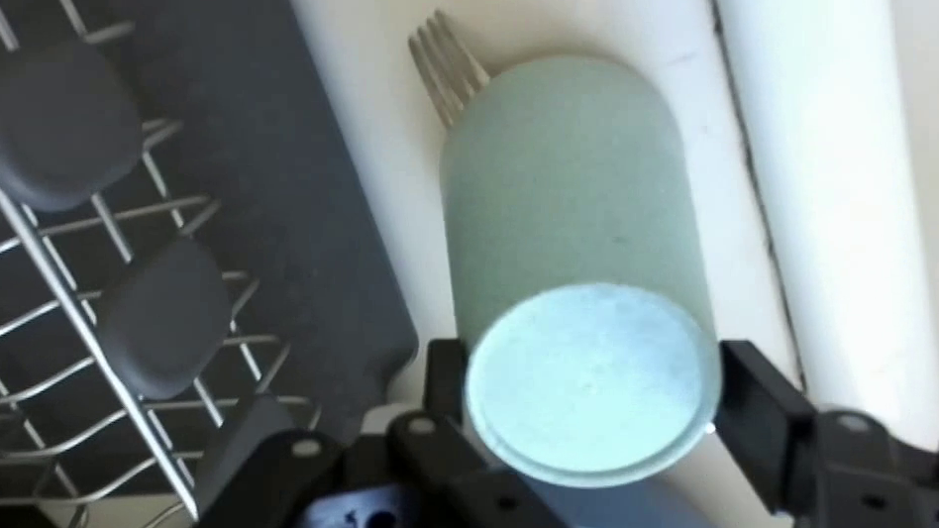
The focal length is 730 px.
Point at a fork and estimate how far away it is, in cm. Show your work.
Pixel: (451, 72)
Opposite edges: (423, 83), (468, 50)
Apparent span = √((468 - 423)² + (83 - 50)²) = 56 px
Real span ≈ 2.1 cm
Distance = focal length × real span / apparent span = 730 × 2.1 / 56 = 27.4 cm
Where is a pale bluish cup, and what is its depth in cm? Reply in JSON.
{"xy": [583, 313], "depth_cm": 14.0}
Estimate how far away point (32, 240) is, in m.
0.21
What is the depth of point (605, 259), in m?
0.14
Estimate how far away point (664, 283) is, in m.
0.14
